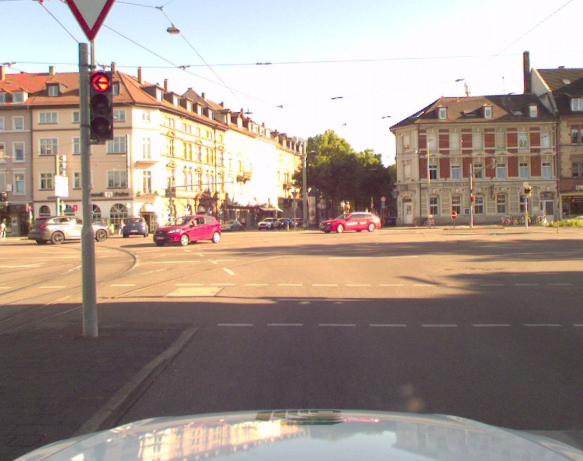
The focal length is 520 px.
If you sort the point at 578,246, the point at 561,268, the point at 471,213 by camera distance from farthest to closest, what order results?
the point at 471,213 > the point at 578,246 > the point at 561,268

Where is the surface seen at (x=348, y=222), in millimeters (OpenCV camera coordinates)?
(4218, -593, 38254)

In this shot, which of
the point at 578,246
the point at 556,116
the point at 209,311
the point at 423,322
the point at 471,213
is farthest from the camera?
the point at 556,116

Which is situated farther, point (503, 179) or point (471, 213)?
point (503, 179)

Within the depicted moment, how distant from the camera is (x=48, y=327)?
22.4 ft

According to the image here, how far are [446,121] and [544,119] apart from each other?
34.6 feet

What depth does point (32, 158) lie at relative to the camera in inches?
2283

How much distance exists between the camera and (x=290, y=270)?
43.8ft

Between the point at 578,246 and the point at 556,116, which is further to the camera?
the point at 556,116

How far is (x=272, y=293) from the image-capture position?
9553mm

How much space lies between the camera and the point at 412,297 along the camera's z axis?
923 cm

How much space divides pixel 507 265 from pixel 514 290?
14.1 feet

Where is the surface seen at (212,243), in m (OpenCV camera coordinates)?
(-3.91, 0.62, 26.08)

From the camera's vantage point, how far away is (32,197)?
58.0 m

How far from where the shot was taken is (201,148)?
69626mm

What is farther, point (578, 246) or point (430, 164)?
point (430, 164)

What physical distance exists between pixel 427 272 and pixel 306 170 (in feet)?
187

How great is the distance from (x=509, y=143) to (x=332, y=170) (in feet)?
72.9

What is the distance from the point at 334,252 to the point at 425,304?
33.5 feet

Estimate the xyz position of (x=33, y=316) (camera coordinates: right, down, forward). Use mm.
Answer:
(-3755, 1223, 7692)

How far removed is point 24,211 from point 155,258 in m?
48.6

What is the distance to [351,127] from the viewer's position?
23825 mm

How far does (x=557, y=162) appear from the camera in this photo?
5696 cm
